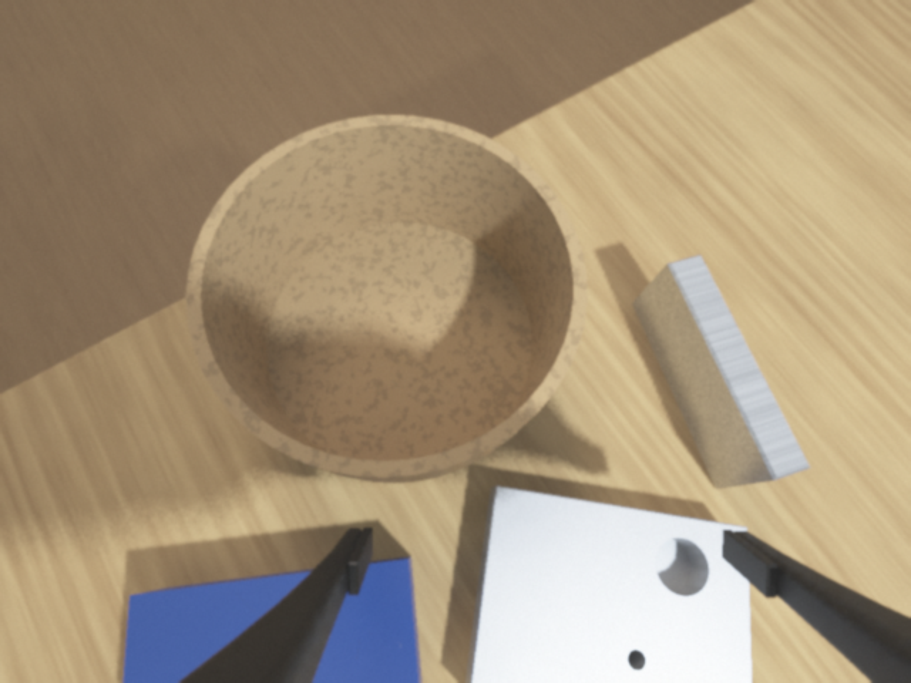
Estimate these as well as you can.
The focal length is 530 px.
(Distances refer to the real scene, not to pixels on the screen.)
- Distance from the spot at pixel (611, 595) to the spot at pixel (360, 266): 134 mm
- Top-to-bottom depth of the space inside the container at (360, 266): 49 mm
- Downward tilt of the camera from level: 70 deg
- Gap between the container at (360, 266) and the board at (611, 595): 9 mm
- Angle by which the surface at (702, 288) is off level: 0 deg
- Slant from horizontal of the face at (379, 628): 0 deg
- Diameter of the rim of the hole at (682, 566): 16 mm
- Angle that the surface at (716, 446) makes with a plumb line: 0 deg
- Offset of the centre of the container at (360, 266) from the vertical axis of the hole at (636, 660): 119 mm
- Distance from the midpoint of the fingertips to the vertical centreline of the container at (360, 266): 78 mm
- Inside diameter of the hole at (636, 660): 5 mm
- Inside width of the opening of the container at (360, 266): 97 mm
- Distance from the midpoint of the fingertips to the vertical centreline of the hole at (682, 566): 46 mm
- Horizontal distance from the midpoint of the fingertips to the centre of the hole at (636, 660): 42 mm
